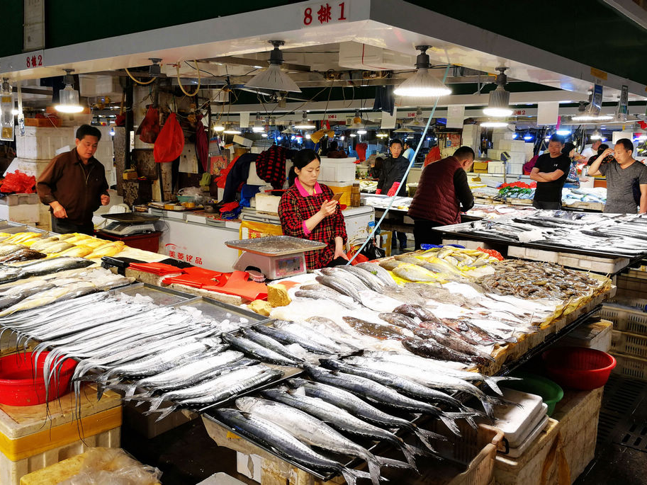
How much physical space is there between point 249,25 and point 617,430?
14.4 ft

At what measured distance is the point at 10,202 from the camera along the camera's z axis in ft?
30.3

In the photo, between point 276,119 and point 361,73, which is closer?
point 361,73

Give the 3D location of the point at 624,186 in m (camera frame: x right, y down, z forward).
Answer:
(4.97, -0.92, 8.74)

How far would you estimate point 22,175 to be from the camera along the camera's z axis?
9.53 metres

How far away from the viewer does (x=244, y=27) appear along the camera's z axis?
283 centimetres

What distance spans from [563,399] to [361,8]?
9.42 ft

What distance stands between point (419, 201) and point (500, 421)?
5.33 m

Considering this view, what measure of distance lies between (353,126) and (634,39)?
8535mm

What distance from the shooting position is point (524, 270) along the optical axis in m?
4.49

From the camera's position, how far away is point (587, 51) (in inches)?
176

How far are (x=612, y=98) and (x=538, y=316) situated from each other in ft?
13.3

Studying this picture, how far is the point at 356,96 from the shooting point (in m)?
11.7

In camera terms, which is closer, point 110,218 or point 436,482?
point 436,482

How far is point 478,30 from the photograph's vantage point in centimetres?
306

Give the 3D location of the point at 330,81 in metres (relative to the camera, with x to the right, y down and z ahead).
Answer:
(0.11, -2.50, 8.08)

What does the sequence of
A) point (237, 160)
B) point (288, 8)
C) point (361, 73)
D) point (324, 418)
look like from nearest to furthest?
point (324, 418) < point (288, 8) < point (361, 73) < point (237, 160)

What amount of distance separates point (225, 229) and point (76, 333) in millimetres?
5876

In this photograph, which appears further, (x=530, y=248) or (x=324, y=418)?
(x=530, y=248)

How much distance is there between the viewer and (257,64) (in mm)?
6404

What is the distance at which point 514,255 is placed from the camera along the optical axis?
5.76m

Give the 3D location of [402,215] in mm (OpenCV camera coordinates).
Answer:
(1462, -497, 9649)

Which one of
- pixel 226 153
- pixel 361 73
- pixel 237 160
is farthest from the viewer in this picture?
pixel 226 153
